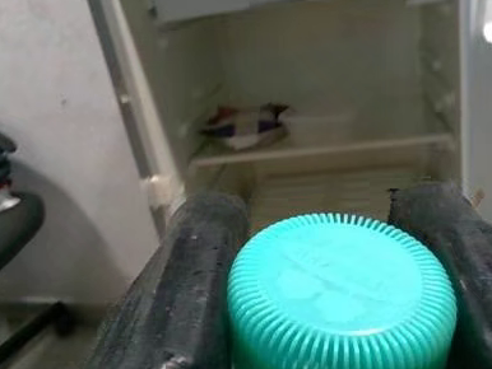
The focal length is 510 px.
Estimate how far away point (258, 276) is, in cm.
6.9
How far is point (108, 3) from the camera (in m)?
0.615
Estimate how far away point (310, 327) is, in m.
0.062
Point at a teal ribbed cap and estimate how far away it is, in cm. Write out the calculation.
Pixel: (343, 304)
Opposite edges: (233, 333), (451, 333)
Apparent size = 451 - 233 = 218 px
Actual size: about 2.8 cm
Depth = focal length * actual size / apparent size = 510 * 2.8 / 218 = 6.6 cm
